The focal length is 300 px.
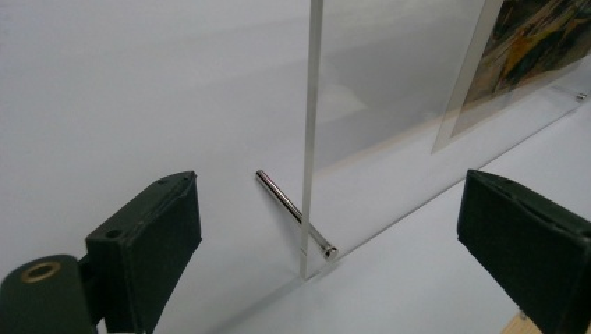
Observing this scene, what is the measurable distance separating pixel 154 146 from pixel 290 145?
88 millimetres

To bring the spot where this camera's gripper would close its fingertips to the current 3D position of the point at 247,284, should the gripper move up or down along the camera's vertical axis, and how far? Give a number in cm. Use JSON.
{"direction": "down", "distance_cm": 5.0}

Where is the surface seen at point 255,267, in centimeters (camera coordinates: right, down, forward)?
(-2.0, 5.1, 15.3)

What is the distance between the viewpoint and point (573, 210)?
0.209 metres

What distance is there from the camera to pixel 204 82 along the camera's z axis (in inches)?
9.39

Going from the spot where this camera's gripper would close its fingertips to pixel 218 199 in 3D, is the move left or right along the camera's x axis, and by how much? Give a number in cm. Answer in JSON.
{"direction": "left", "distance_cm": 5.4}

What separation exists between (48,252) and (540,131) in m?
0.361

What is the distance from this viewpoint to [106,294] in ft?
0.206

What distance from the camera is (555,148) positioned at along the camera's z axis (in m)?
0.252

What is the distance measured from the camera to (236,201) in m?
0.176

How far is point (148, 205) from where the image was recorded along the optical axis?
2.88 inches

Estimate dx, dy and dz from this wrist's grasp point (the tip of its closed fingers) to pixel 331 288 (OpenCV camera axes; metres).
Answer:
(0.008, 0.054, 0.039)

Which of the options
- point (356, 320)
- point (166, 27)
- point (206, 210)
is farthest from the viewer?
point (166, 27)

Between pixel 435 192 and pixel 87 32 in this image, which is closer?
pixel 435 192

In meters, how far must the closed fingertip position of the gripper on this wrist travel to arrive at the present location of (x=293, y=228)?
0.063

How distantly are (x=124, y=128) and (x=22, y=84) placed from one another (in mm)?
85

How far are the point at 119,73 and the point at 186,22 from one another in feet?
0.307

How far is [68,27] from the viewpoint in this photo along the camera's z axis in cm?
25.8

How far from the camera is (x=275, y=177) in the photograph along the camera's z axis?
0.191 m

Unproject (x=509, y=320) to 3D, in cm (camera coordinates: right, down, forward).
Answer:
(10.9, 7.8, 15.3)

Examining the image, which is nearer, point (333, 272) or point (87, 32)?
point (333, 272)

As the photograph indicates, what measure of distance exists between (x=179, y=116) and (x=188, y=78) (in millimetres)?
44

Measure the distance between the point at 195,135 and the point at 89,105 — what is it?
0.255 ft

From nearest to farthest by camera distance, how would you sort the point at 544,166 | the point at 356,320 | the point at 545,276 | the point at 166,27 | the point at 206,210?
the point at 545,276 → the point at 356,320 → the point at 206,210 → the point at 544,166 → the point at 166,27

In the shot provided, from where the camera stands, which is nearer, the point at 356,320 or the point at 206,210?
the point at 356,320

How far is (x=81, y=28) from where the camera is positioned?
0.260m

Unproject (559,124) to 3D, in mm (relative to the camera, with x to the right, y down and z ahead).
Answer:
(240, -39, 273)
